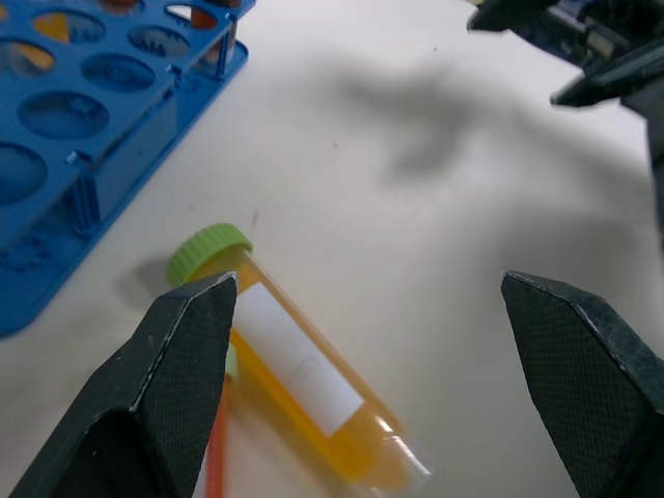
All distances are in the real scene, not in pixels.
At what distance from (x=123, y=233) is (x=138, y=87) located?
0.07 m

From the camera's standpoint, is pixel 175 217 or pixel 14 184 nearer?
pixel 14 184

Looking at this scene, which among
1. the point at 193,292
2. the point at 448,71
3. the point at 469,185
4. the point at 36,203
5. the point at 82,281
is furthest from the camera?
the point at 448,71

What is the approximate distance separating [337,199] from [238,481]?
147mm

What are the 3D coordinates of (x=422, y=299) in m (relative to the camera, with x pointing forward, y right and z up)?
(0.205, 0.046, -0.025)

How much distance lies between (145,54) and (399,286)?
0.17m

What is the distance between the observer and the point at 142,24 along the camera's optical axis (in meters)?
0.20

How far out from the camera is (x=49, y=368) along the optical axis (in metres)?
0.14

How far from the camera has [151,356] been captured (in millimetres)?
63

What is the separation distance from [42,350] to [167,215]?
76 millimetres

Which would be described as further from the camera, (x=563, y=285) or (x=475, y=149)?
(x=475, y=149)

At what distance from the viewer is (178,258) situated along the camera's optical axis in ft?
0.51

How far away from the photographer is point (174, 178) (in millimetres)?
206

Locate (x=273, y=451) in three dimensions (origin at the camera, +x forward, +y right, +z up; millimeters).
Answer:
(142, -20, -71)

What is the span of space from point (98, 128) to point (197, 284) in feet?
0.37

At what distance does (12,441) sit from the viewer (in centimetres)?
12.3

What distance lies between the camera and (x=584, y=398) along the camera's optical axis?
69 millimetres

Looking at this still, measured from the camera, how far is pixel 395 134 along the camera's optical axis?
0.29 meters

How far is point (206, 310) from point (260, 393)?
83 mm

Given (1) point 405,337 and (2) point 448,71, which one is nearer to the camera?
(1) point 405,337

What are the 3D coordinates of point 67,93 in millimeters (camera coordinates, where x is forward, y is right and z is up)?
(161, -106, 63)

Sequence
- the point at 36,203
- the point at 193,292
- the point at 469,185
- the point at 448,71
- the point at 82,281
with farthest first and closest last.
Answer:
the point at 448,71, the point at 469,185, the point at 82,281, the point at 36,203, the point at 193,292

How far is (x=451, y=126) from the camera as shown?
32.1 cm
